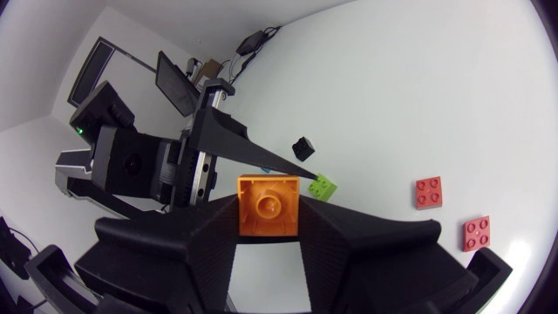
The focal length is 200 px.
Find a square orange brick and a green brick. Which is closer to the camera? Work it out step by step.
Square orange brick: pixel (268, 192), depth ≈ 10.8 cm
Green brick: pixel (323, 187), depth ≈ 27.6 cm
Compare the depths: 10.8 < 27.6
Closer to the camera: square orange brick
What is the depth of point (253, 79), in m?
0.782
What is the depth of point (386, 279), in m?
0.030
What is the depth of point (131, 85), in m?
2.100
